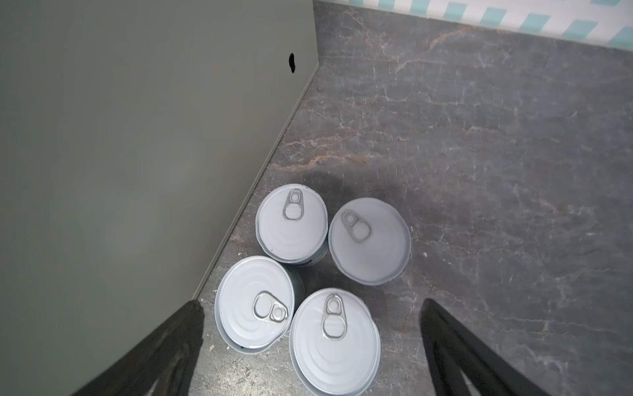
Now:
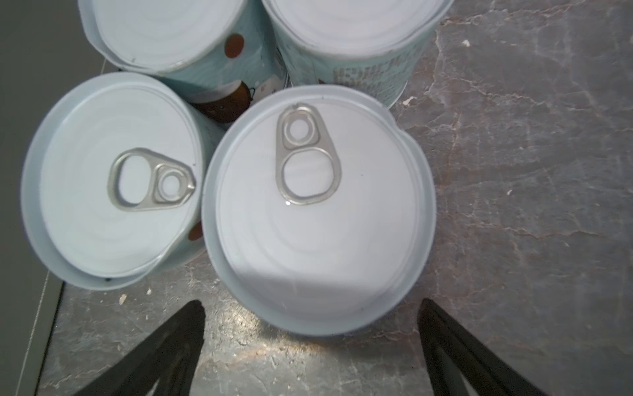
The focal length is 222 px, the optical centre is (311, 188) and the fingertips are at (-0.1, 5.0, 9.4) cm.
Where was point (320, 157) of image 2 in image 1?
[340, 320]
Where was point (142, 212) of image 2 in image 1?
[263, 321]
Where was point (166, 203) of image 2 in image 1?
[274, 321]
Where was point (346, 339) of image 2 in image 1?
out of view
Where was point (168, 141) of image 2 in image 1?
[280, 292]
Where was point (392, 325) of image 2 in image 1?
out of view
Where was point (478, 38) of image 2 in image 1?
[432, 253]
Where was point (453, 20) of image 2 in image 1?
[420, 240]
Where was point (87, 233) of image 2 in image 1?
[238, 323]
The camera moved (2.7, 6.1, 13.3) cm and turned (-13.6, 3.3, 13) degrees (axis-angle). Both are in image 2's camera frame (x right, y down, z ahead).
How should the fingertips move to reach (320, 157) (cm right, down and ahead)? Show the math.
Match in image 1: (340, 320)
Lens distortion: small, but non-square pixels can throw off triangulation
Estimated depth ~ 7.5 cm
Right of the camera = (x - centre x) * depth / focal length = (320 - 311) * 7.5 / 222 = 0.3 cm
Down from the camera = (y - centre y) * depth / focal length = (157 - 188) * 7.5 / 222 = -1.0 cm
From the fingertips = (right, down, depth) - fingertips = (0.3, -1.0, 7.5) - (-0.1, 5.0, 9.4) = (0.4, -6.0, -1.9) cm
Between the fingers? no
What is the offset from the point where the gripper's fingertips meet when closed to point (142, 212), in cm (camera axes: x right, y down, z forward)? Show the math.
Match in image 1: (263, 321)
Lens distortion: small
Without the rotation = (263, 321) rotated by (13.6, -3.3, -13) degrees = (278, 266)
Shift in x = 278 - 142 = 136 px
Pixels from centre = 278 - 311 = -33 px
Depth = (focal length * move right - pixels from centre * move ahead) / shift = (222 * 2.7 - (-33) * 13.3) / 136 = (599.4 - (-438.9)) / 136 = 1038.3 / 136 = 7.6 cm
Right of the camera = (x - centre x) * depth / focal length = (142 - 311) * 7.6 / 222 = -5.8 cm
Down from the camera = (y - centre y) * depth / focal length = (212 - 188) * 7.6 / 222 = 0.8 cm
From the fingertips = (right, down, depth) - fingertips = (-5.8, 0.8, 7.6) - (-0.1, 5.0, 9.4) = (-5.7, -4.2, -1.8) cm
Between the fingers? no
